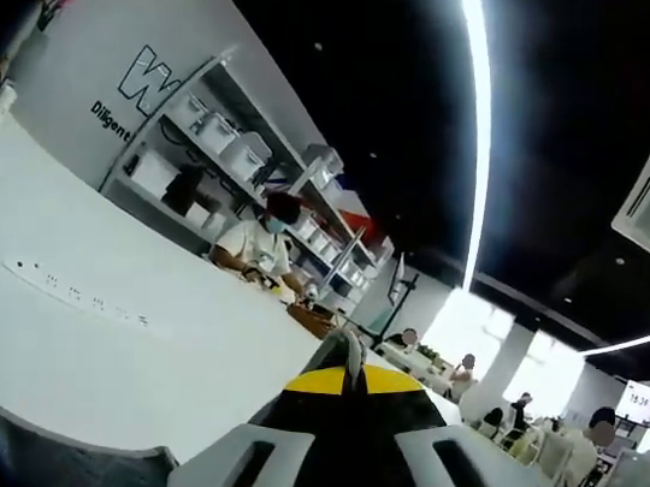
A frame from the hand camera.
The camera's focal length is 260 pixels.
measured depth of the surface at (249, 260) (meters): 1.51
true distance the surface at (523, 356) to the surface at (466, 291) (meters): 2.07
the surface at (459, 142) observed depth (meters): 2.16
the surface at (411, 366) camera range (meters): 2.63
